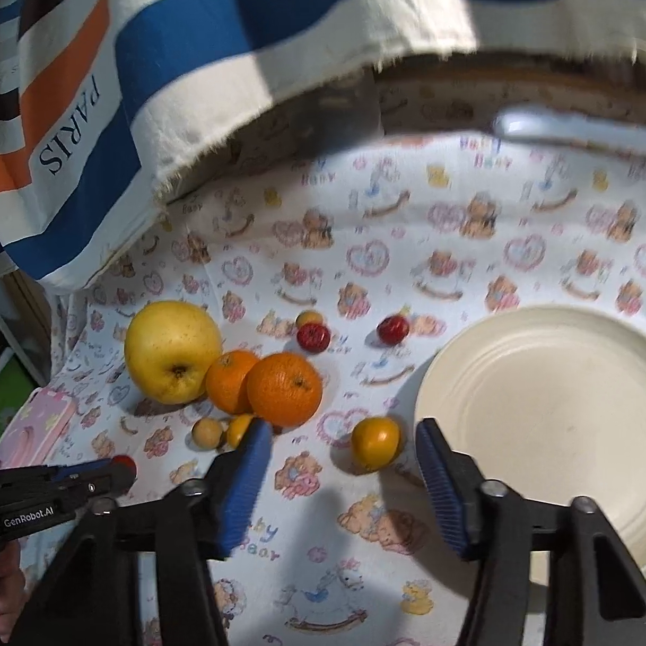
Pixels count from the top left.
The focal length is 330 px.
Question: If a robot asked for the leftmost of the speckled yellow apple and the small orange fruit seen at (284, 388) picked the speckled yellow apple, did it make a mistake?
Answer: no

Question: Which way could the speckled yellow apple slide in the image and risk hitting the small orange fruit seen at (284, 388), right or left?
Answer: right

